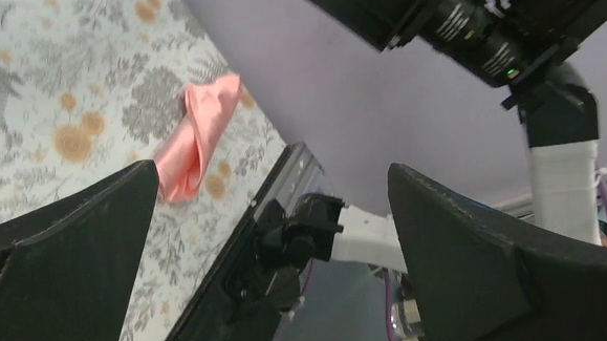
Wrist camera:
Give the along-axis distance from the fingertip plane to the shiny cloth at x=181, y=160.
A) 441 millimetres
B) 233 millimetres
C) 836 millimetres
B
